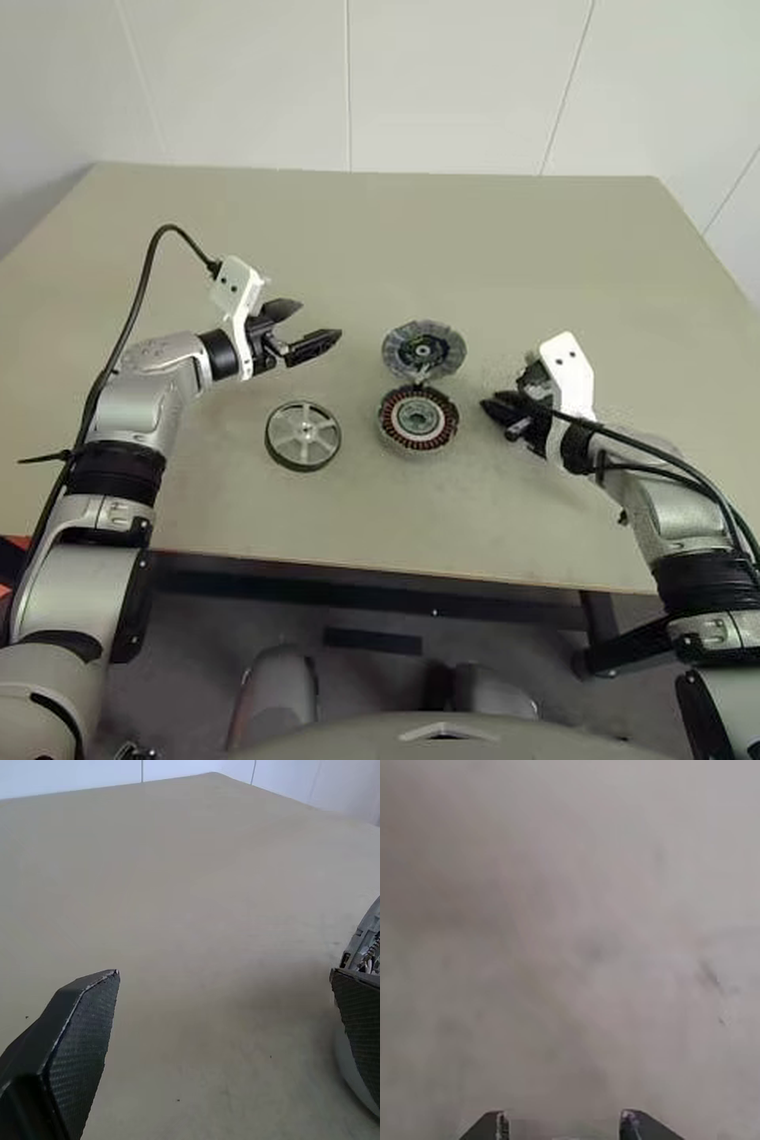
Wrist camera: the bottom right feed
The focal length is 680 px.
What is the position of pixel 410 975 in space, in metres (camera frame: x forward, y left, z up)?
(0.129, 0.031, -0.005)

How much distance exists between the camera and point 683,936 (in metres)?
0.141

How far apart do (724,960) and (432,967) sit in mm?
57

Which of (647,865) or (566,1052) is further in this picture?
(647,865)

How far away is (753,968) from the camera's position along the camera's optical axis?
136 mm

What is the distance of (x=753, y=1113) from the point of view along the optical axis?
0.379 feet

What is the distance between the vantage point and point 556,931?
13.9cm

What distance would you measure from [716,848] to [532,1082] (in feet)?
0.241

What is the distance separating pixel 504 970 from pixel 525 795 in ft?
0.181

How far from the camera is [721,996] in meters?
0.131

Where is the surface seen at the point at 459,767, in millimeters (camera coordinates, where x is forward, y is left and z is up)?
(175, 28, 46)

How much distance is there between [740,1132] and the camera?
113 millimetres

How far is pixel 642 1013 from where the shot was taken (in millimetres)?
128

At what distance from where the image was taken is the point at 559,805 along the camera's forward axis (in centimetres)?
16.6

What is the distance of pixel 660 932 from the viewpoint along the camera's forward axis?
14.1cm

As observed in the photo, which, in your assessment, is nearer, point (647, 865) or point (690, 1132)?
point (690, 1132)

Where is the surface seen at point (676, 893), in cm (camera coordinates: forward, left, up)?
(14.9, -2.2, 1.2)

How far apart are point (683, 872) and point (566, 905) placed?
0.028 meters

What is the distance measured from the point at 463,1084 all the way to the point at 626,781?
0.306ft

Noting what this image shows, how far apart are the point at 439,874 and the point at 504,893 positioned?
0.015 m
